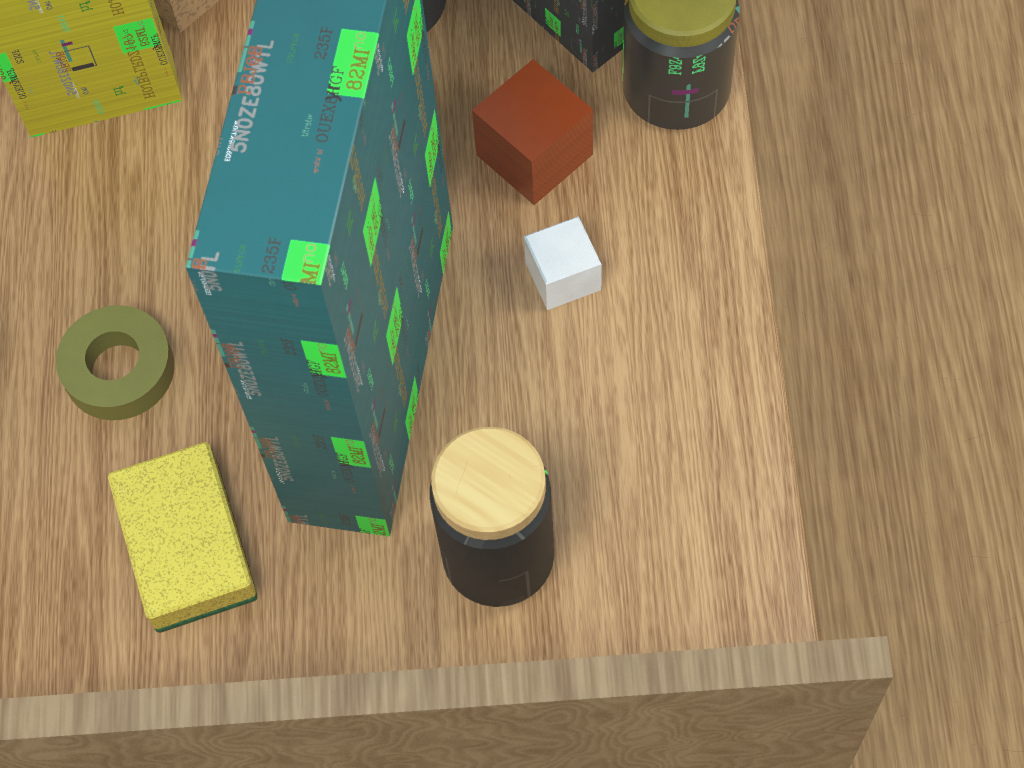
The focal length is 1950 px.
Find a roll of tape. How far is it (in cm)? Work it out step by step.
Position in the image: (103, 337)
Edges: (65, 388), (166, 337)
Size in pixels = √((166 − 65)² + (388 − 337)²) = 113 px
Physical size ≈ 6.5 cm
Distance = focal length × physical size ÷ size in pixels = 1950 × 6.5 ÷ 113 = 112.2 cm
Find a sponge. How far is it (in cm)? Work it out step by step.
Position in the image: (182, 537)
Edges: (157, 457), (205, 617)
Size in pixels = √((205 − 157)² + (617 − 457)²) = 167 px
Physical size ≈ 9.5 cm
Distance = focal length × physical size ÷ size in pixels = 1950 × 9.5 ÷ 167 = 110.9 cm
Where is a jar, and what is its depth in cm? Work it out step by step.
Position in the image: (493, 516)
Edges: (435, 526), (551, 507)
Size in pixels = √((551 − 435)² + (526 − 507)²) = 118 px
Physical size ≈ 6.1 cm
Distance = focal length × physical size ÷ size in pixels = 1950 × 6.1 ÷ 118 = 100.8 cm
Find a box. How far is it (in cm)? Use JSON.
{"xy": [328, 249], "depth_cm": 83.8}
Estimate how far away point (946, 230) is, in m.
2.089
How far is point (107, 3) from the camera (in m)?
1.136
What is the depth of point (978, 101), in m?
2.155
